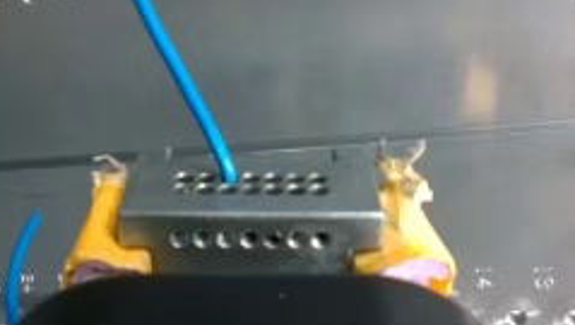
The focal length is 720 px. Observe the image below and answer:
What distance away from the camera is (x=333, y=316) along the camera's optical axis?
0.085 meters

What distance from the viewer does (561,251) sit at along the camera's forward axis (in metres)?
0.266

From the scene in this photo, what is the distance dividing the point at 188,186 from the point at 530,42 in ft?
0.556

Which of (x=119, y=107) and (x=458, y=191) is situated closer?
(x=458, y=191)

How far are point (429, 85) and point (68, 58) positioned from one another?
0.149 meters

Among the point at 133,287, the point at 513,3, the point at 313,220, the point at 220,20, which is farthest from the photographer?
the point at 220,20

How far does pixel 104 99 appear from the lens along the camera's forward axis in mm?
302

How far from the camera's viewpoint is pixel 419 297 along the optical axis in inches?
3.56

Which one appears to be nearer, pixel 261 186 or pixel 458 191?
pixel 261 186

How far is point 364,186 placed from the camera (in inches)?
4.96

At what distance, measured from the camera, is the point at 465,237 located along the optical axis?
0.274m

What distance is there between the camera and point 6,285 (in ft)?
1.097

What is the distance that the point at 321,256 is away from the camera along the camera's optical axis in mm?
123

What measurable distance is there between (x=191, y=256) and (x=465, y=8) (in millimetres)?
171

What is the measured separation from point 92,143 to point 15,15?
0.206 ft

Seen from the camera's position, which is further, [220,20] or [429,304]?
[220,20]

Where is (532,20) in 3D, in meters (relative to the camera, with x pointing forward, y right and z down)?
(0.253, 0.084, -0.048)

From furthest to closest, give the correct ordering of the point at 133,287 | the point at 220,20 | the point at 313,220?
the point at 220,20 → the point at 313,220 → the point at 133,287

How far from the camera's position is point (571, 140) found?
25.8 cm

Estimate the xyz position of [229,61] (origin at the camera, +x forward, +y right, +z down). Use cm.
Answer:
(28.4, -2.3, -4.0)

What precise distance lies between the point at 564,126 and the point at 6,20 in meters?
0.227

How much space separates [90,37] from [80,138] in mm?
44

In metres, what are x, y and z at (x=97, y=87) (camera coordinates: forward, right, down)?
(0.301, -0.080, -0.031)
